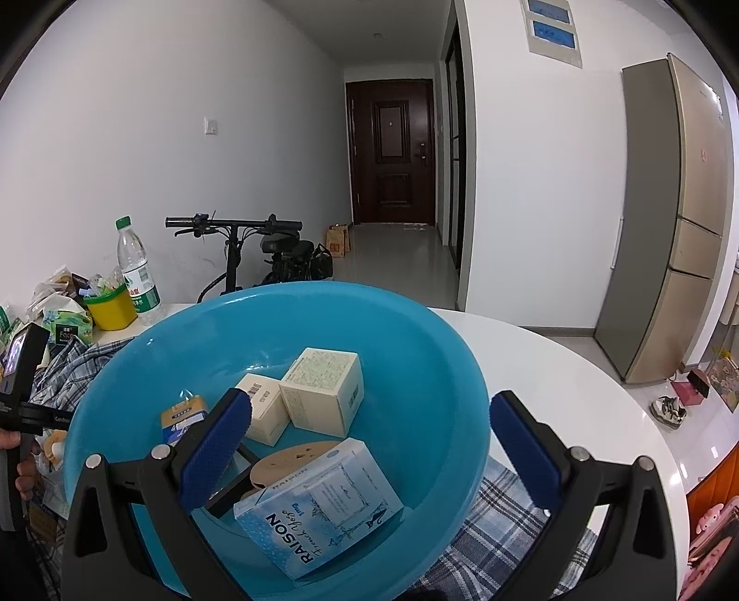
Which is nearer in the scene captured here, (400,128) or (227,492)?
(227,492)

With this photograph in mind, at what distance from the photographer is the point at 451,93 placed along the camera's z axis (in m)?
2.199

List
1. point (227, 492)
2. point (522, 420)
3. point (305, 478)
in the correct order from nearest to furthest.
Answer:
point (522, 420)
point (305, 478)
point (227, 492)

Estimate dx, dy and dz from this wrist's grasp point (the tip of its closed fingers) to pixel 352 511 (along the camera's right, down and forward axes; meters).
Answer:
(-0.010, 0.079, 0.003)

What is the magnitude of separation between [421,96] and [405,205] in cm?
161.9

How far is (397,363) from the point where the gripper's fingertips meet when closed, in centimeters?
12.7

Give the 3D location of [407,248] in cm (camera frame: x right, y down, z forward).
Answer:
(44.1, -68.2, 312.3)

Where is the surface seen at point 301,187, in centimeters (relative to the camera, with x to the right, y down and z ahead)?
(-56.8, -103.7, 222.9)

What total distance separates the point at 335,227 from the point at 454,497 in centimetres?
297.1

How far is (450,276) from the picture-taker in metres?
2.403

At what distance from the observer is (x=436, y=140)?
3.168 metres

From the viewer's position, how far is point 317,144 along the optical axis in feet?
7.955

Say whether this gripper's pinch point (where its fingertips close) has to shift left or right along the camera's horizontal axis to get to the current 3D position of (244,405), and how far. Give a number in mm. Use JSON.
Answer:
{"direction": "left", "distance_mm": 48}

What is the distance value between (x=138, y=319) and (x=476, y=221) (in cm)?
141.4

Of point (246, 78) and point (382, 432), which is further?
point (246, 78)

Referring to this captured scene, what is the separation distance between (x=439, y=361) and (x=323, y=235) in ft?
9.319

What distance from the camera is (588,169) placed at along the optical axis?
100.2cm

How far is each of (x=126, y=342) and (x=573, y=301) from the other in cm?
193.0

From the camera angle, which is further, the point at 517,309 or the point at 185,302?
the point at 517,309

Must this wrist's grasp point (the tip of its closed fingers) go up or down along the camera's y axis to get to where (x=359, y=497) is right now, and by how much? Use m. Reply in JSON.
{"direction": "down", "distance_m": 0.072}

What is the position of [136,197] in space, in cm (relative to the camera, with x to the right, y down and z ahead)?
(-84.5, -40.4, 71.3)

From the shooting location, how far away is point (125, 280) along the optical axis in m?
0.393

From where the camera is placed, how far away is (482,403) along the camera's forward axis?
148mm

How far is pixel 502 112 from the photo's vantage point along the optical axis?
3.263 ft

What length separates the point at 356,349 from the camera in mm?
293

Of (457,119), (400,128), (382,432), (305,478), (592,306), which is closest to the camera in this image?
(305,478)

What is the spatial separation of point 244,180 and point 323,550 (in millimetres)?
1709
